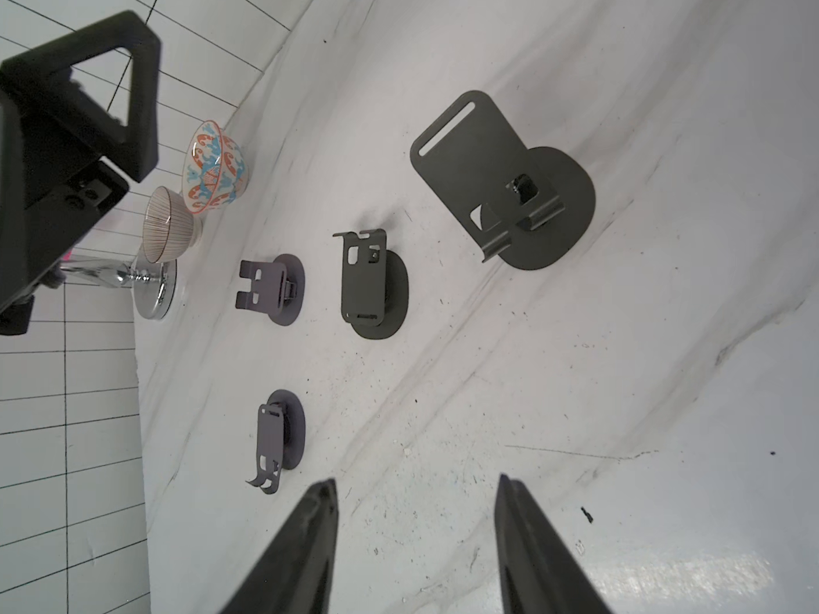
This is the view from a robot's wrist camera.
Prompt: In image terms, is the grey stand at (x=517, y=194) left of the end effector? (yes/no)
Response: No.

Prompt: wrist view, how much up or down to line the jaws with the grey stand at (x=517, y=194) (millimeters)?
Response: Up 26 millimetres.

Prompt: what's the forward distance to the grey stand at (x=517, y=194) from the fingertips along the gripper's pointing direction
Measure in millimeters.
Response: 169 millimetres.

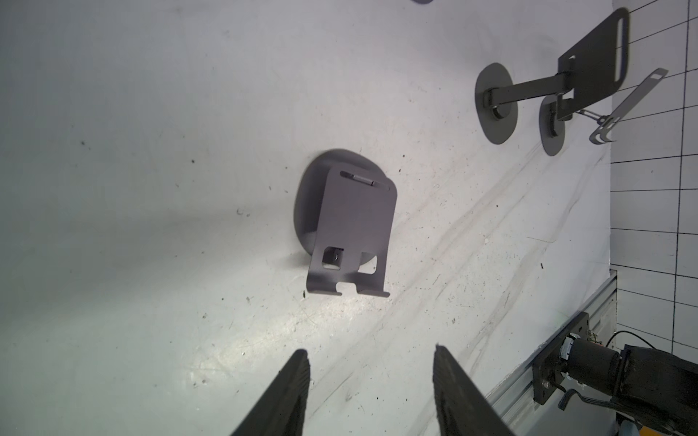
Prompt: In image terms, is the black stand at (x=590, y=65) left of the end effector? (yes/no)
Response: No.

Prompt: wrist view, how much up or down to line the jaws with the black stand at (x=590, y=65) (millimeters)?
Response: Up 103 millimetres.

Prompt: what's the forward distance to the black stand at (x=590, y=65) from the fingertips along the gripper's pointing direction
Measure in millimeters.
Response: 177 millimetres.

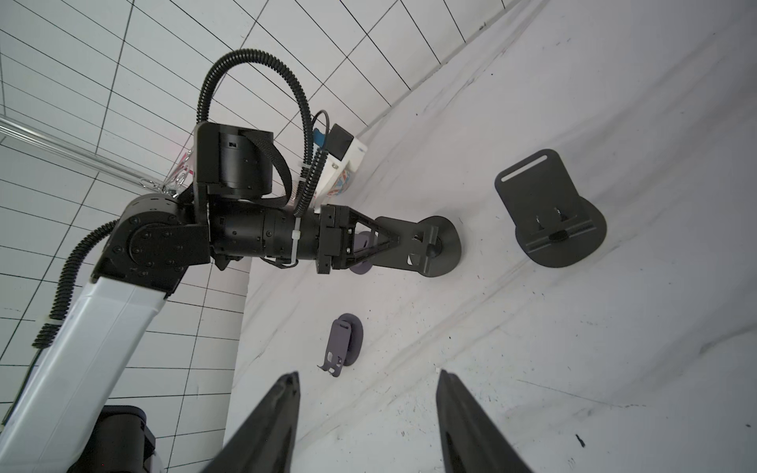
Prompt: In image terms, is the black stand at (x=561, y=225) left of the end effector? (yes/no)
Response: No.

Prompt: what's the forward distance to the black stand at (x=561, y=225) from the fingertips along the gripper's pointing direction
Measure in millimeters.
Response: 178 millimetres.

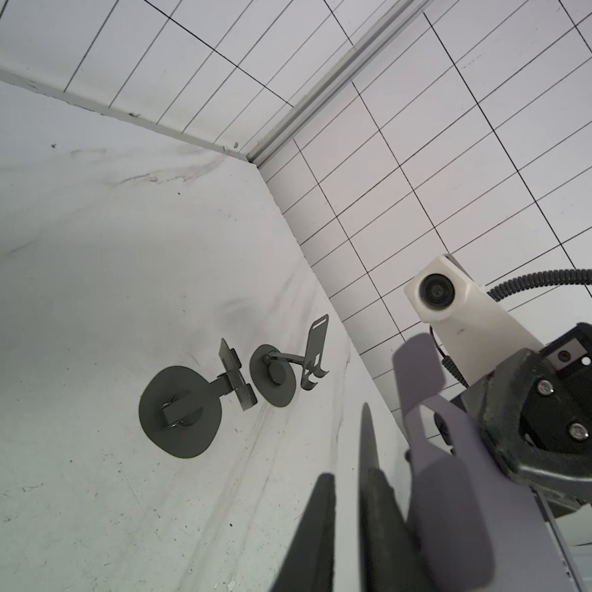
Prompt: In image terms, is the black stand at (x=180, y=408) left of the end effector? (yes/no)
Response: Yes.

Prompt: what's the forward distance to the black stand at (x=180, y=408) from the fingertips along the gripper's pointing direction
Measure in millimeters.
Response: 168 millimetres.

